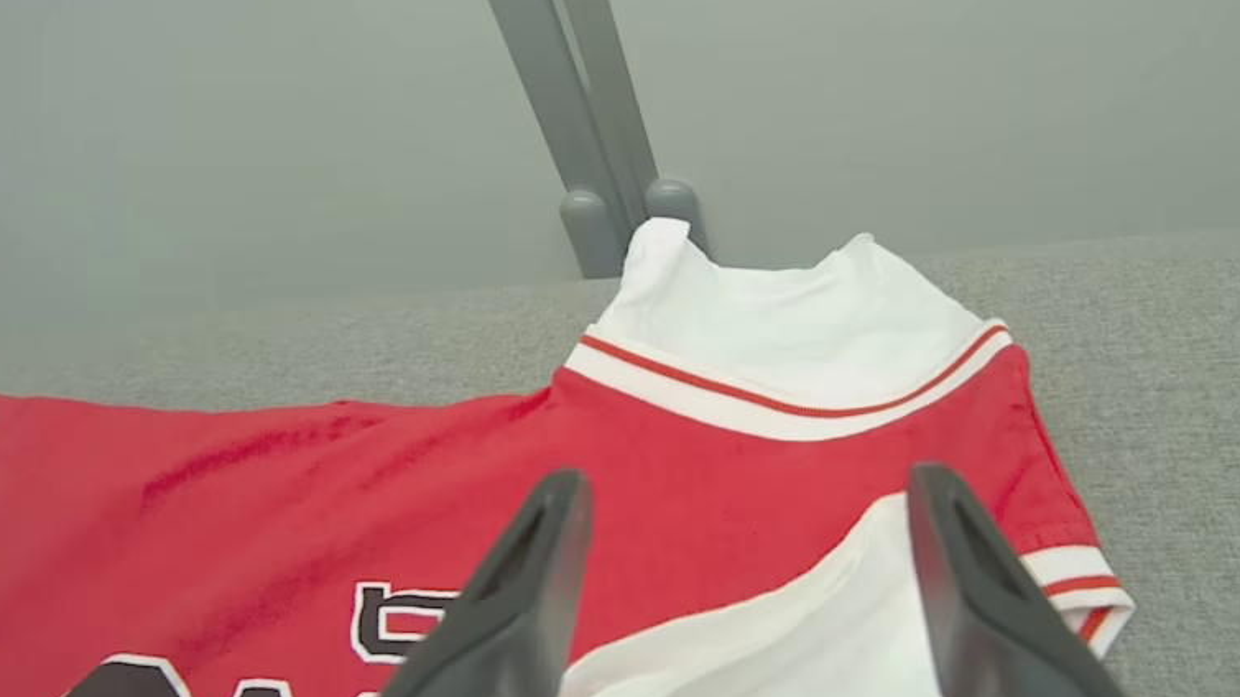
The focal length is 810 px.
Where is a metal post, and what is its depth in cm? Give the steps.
Location: (564, 51)
Endpoints: (514, 63), (616, 25)
Apparent size = sqrt((616 - 514)^2 + (63 - 25)^2) = 109 px
True size: about 7.6 cm
Depth = focal length * true size / apparent size = 810 * 7.6 / 109 = 56.5 cm
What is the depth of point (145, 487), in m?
0.28
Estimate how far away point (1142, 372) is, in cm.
25.6
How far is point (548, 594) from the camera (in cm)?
8.9
